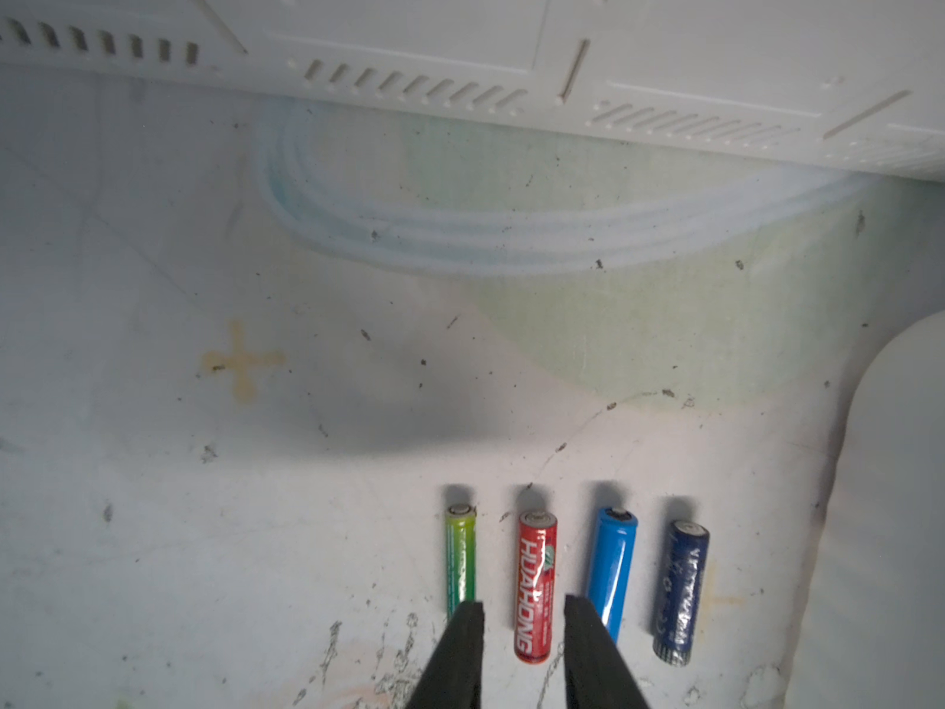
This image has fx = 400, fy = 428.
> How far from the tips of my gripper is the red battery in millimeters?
39 millimeters
